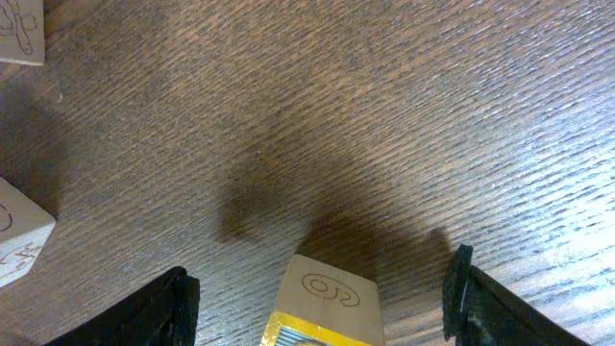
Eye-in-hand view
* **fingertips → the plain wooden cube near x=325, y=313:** 1.5 cm
